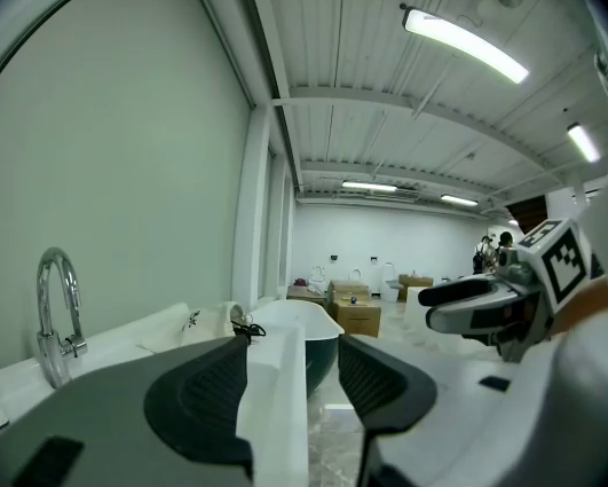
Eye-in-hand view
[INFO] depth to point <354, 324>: 2.1 m
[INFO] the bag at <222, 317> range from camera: 0.4 m
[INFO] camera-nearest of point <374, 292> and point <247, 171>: point <247, 171>
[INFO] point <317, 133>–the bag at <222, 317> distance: 2.9 m
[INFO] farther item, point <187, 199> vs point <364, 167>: point <364, 167>
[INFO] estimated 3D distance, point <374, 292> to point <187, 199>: 5.0 m
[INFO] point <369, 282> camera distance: 4.8 m
